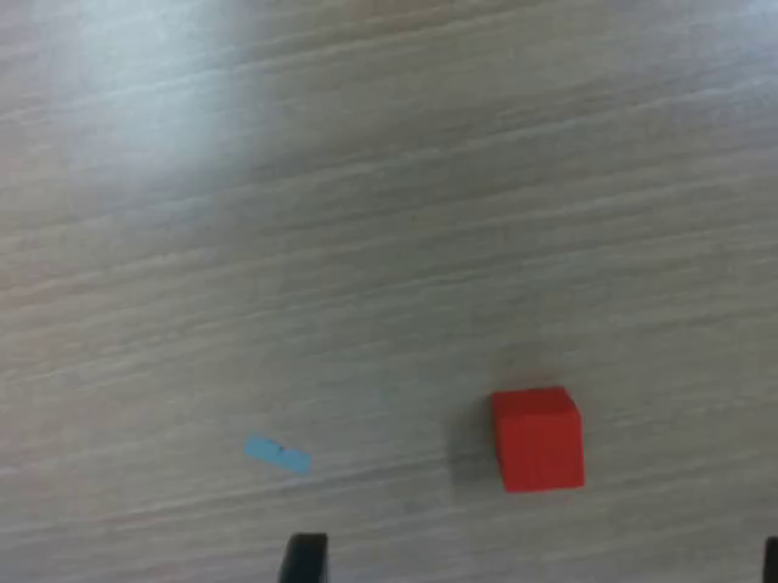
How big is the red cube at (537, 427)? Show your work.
True size: about 3.4 cm
Endpoints: (534, 389), (543, 490)
Apparent size = sqrt((543 - 534)^2 + (490 - 389)^2) = 101 px
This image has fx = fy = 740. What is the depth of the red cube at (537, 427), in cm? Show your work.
Distance from the camera = focal length * true size / apparent size = 740 * 3.4 / 101 = 24.9 cm
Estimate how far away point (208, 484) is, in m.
0.262
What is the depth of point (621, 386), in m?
0.254
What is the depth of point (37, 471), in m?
0.262
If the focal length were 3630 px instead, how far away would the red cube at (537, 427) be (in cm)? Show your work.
Distance from the camera = focal length * true size / apparent size = 3630 * 3.4 / 101 = 122.2 cm
